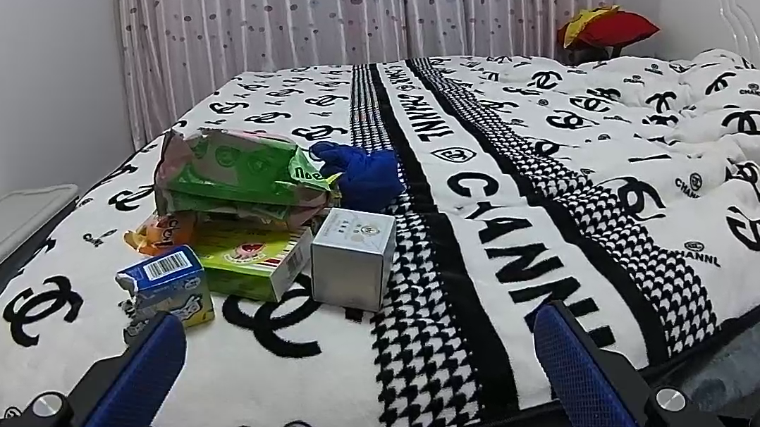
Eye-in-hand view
Which of these is closer to the viewer: the crumpled green bag or the torn blue carton? Return JSON. Answer: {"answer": "torn blue carton"}
which one closer to camera, the silver box at (x=353, y=261) or the orange wrapper? Return JSON. Answer: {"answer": "silver box"}
Roughly how far is the torn blue carton at (x=170, y=285) from the green box at (x=254, y=264) in the actual scene (centimetres)? Return JSON. Answer: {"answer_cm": 8.1}
Any idea how wide the silver box at (x=353, y=261) is (centimetres)? Return JSON. Answer: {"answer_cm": 6.5}
